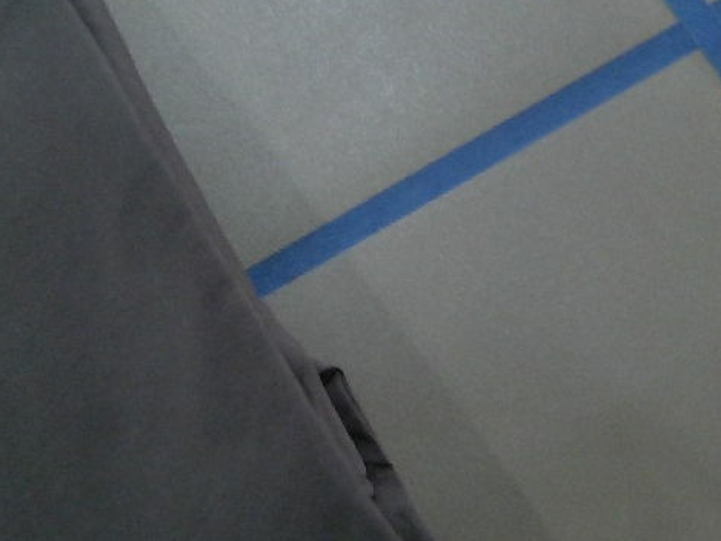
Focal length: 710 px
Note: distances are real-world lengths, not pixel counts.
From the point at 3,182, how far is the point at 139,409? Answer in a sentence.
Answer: As the crow flies, the point at 3,182 to the point at 139,409 is 8.2 cm.
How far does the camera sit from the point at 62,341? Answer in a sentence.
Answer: From where the picture was taken, the point at 62,341 is about 20.5 cm away.
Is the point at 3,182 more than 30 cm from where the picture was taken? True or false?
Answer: False.
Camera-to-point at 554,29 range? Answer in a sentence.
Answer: Judging by eye, the point at 554,29 is 21.6 cm from the camera.
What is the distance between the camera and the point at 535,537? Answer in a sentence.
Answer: The distance between the lens and the point at 535,537 is 18.5 cm.
